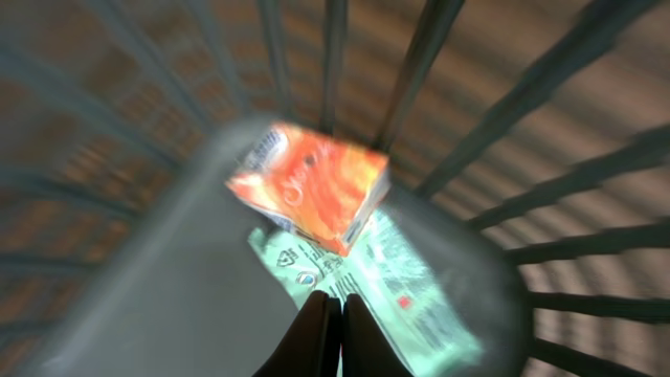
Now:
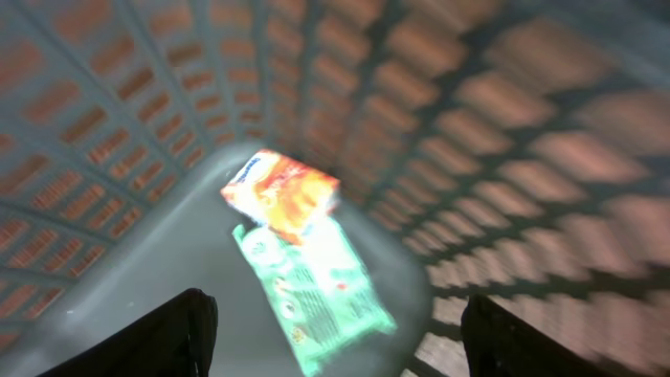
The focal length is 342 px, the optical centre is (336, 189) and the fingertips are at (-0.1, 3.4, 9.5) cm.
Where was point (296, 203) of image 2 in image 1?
[334, 196]
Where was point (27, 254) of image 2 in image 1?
out of view
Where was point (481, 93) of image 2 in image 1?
out of view
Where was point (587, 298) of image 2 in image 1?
out of view
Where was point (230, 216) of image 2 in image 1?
[244, 216]
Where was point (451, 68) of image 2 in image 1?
out of view
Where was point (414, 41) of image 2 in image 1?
out of view
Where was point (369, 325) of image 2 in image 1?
[449, 354]
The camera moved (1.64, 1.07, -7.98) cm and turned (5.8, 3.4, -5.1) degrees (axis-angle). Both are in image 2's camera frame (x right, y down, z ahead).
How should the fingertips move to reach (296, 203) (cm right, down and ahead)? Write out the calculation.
Match in image 1: (334, 196)
Lens distortion: small
Without the rotation = (334, 196) rotated by (-5.8, -3.4, 5.1) degrees = (311, 230)
Parallax in y = 230 - 203 = 27 px
Pixels from centre = 230 - 189 = 41 px
Depth = (focal length * move down - pixels from centre * move ahead) / parallax = (342 * 1.07 - 41 * (-7.98)) / 27 = (365.94 - (-327.18)) / 27 = 693.12 / 27 = 25.7 cm
Right of the camera = (x - centre x) * depth / focal length = (296 - 336) * 25.7 / 342 = -3.0 cm
Down from the camera = (y - centre y) * depth / focal length = (203 - 189) * 25.7 / 342 = 1.1 cm
Offset = (right, down, depth) - fingertips = (-3.0, 1.1, 25.7) - (-0.1, 3.4, 9.5) = (-2.9, -2.3, 16.2) cm
Would the fingertips close on that exact spot? no
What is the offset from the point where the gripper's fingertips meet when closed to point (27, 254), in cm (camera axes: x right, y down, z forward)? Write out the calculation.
Match in image 1: out of view, so can't triangulate
Estimated depth ≈ 21.8 cm
Right of the camera ≈ -20.0 cm
Down from the camera ≈ 4.2 cm
Offset = (right, down, depth) - fingertips = (-20.0, 4.2, 21.8) - (-0.1, 3.4, 9.5) = (-19.9, 0.8, 12.3) cm
Would the fingertips close on that exact spot? no
